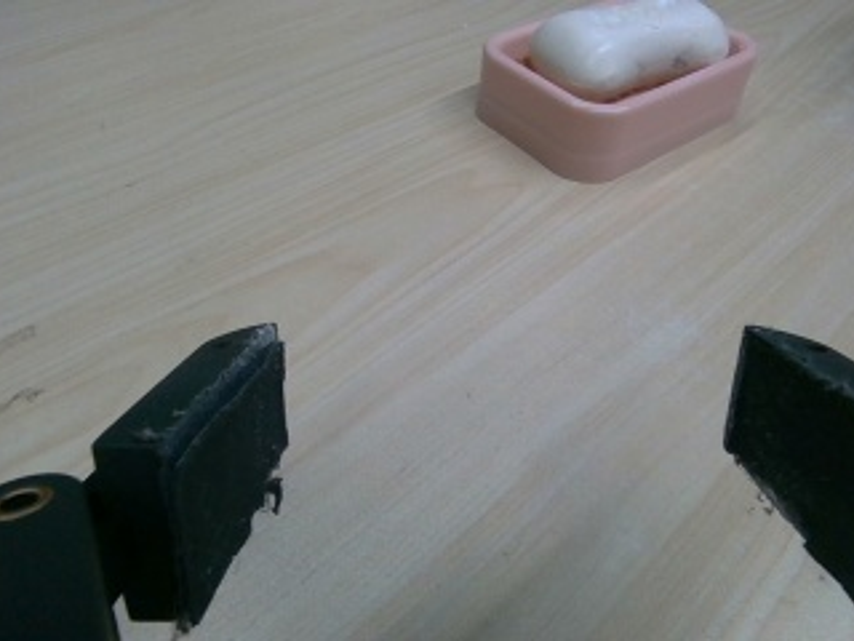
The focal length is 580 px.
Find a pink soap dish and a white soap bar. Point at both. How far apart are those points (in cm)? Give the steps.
Pink soap dish: at (591, 140), depth ≈ 24.4 cm
White soap bar: at (612, 49), depth ≈ 24.3 cm
Gap across the image ≈ 3.9 cm
Depth gap = 24.4 - 24.3 = 0.1 cm
Distance = sqrt(gap across the image^2 + depth gap^2) = sqrt(3.9^2 + 0.1^2) = 3.9 cm
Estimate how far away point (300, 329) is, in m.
0.199
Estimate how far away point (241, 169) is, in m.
0.254
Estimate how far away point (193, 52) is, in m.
0.319
